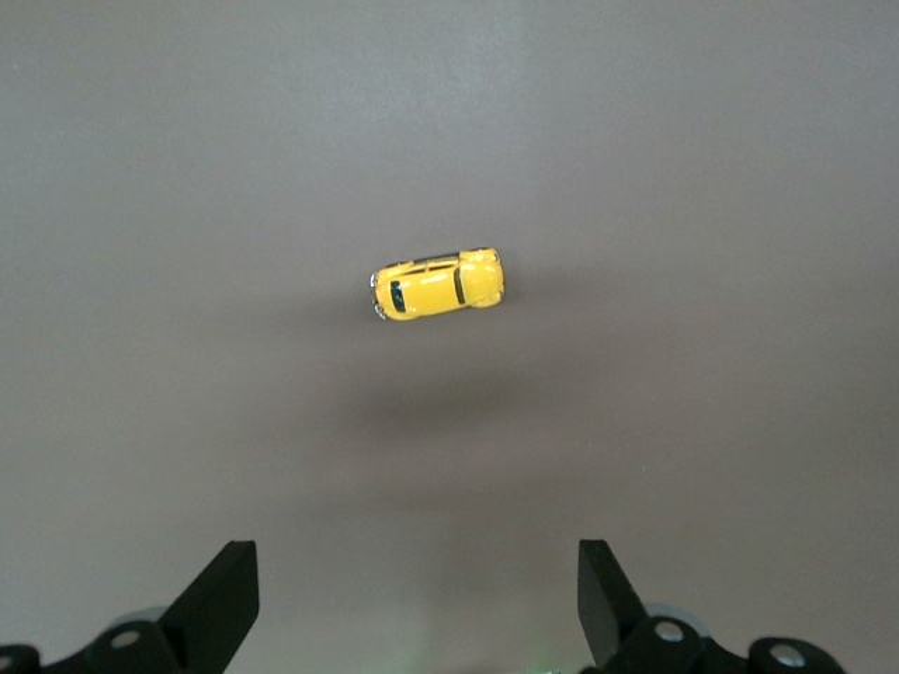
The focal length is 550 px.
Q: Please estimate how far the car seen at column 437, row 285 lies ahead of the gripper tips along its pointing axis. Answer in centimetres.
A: 27.4
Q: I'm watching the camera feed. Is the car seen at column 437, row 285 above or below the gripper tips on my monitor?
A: Above
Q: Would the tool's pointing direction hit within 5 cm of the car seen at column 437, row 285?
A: No
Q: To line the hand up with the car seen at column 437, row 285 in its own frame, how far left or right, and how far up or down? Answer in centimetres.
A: left: 0.3 / up: 8.4
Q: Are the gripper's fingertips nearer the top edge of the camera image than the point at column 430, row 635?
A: Yes
